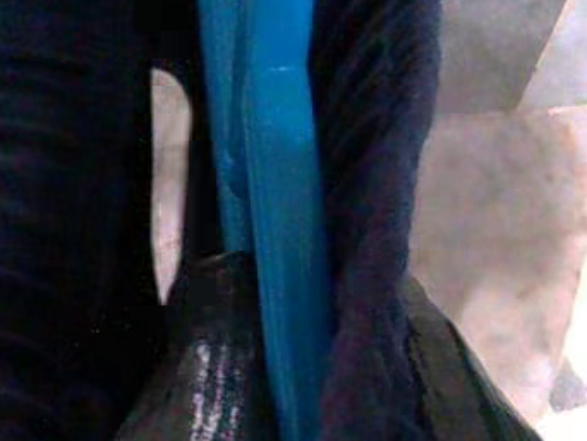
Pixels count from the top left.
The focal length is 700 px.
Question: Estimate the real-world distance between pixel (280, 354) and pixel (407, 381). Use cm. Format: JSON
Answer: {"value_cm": 1.2}

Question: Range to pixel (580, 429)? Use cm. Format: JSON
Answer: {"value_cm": 74.8}

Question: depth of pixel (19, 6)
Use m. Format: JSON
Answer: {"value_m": 0.130}

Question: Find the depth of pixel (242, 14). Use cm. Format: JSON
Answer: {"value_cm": 7.9}

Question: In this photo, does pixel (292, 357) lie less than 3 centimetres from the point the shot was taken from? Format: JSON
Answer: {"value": false}

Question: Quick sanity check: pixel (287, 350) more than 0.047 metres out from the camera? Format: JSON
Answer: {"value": true}

